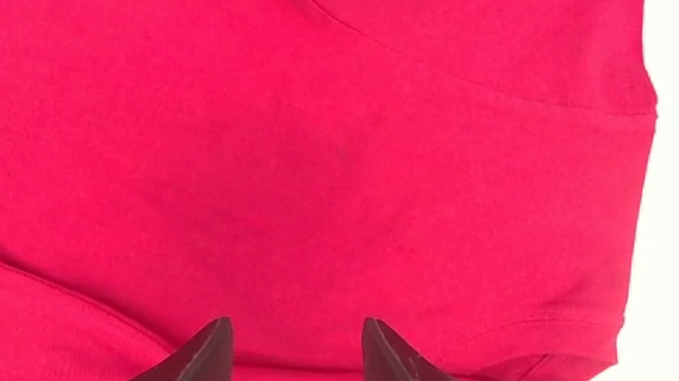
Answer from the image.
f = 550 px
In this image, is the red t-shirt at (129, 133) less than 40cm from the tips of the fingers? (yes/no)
Yes.
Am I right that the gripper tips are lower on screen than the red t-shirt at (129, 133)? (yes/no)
Yes.
